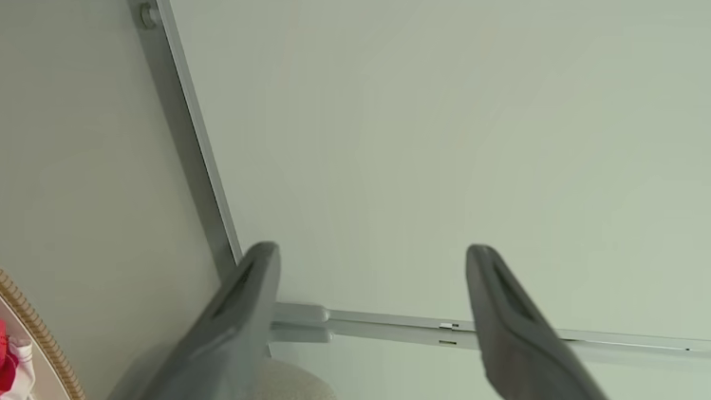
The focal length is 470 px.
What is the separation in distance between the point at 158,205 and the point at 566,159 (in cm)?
65.1

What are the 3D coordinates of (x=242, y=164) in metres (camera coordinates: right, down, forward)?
(-0.188, -0.059, 0.781)

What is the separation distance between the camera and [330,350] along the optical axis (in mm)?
1008

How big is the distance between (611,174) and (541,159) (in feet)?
0.34

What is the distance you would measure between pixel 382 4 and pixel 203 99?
309 mm

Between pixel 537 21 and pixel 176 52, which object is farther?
pixel 176 52

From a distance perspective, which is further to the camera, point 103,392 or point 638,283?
point 638,283

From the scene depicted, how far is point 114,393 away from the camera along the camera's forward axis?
66.7 centimetres

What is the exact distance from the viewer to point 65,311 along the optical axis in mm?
586

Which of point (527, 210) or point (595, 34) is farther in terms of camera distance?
point (527, 210)

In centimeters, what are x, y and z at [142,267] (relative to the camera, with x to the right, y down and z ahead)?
(-34.2, 10.8, 73.7)

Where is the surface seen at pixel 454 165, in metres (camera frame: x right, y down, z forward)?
(0.153, -0.053, 0.718)

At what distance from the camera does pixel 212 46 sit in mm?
679

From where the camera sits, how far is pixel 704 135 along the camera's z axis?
0.62 meters

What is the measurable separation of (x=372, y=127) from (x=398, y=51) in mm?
118

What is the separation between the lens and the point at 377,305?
0.91 m

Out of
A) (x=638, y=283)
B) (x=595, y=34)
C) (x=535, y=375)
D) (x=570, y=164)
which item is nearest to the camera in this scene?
(x=535, y=375)

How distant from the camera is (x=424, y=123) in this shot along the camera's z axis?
0.69m

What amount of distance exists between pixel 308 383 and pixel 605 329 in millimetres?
563

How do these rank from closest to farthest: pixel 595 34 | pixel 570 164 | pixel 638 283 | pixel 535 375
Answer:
pixel 535 375 → pixel 595 34 → pixel 570 164 → pixel 638 283

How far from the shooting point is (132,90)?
70.9 centimetres

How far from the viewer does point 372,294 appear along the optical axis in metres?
0.90

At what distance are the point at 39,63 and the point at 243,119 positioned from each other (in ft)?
0.90
